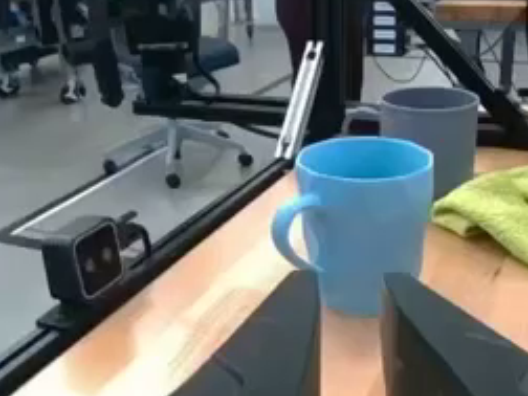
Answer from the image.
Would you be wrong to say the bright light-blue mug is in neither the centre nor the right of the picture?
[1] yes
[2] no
1
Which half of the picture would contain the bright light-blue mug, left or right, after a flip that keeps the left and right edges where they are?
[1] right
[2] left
1
